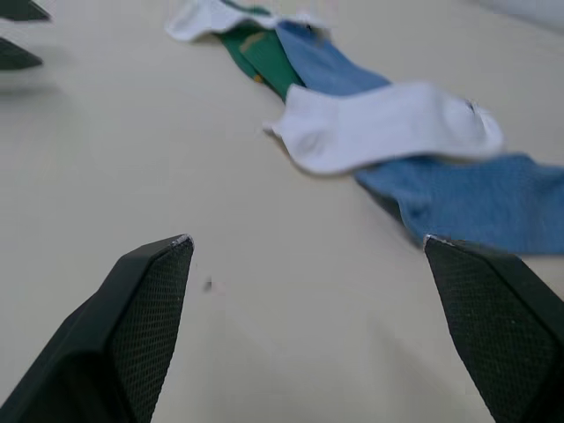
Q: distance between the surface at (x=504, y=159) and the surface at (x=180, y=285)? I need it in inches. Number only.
11.1
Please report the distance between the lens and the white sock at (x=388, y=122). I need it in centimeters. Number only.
30.3
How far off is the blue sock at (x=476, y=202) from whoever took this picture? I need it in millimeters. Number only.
257
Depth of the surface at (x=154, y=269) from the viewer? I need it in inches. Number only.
2.9
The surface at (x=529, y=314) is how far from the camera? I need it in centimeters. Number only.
6.1
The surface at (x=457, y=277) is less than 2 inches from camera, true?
no
